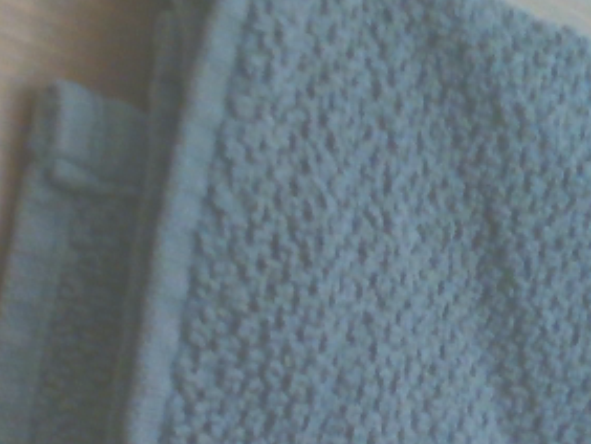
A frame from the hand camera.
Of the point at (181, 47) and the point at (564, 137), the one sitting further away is the point at (564, 137).
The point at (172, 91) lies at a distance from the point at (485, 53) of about 6.6 centimetres.
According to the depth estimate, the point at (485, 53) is 23.8 centimetres from the camera.
